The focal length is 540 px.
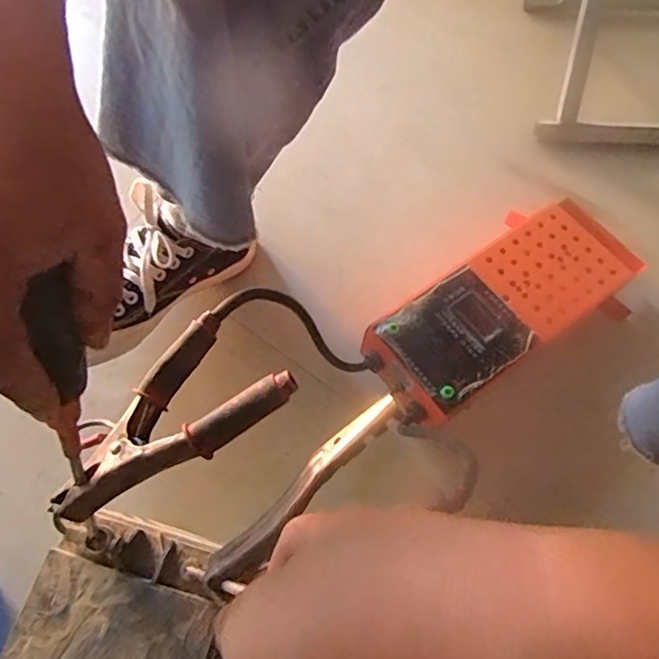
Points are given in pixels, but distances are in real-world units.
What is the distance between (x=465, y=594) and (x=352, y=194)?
1.816 feet

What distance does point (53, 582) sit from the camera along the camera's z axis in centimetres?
31.0

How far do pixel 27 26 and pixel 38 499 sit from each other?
45.3 centimetres

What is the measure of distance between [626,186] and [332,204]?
0.35 metres

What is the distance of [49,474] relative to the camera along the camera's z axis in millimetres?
519

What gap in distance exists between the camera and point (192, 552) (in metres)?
0.32

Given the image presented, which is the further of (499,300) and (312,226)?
(312,226)

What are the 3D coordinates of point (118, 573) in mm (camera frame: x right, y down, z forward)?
(-122, 142, 314)

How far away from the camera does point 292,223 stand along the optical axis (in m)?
0.62

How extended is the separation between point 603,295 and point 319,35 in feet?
1.18

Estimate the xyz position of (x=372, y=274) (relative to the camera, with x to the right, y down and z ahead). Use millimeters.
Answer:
(49, -62, 607)

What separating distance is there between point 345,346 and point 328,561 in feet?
1.40

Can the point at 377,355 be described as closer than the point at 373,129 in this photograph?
Yes

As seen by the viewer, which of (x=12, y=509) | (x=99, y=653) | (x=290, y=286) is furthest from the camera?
(x=290, y=286)

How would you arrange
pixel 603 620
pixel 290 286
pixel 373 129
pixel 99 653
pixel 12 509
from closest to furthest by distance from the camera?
pixel 603 620 < pixel 99 653 < pixel 12 509 < pixel 290 286 < pixel 373 129

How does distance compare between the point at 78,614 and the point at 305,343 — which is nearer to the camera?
the point at 78,614

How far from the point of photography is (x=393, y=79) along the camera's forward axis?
2.338ft

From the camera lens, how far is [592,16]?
0.58 meters

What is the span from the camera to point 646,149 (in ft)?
2.10

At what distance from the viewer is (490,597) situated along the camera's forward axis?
0.14 m

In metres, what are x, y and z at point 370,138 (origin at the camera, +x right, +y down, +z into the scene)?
(0.051, -0.238, 0.675)

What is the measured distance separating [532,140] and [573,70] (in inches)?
3.29

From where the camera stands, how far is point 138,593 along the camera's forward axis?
30.9cm
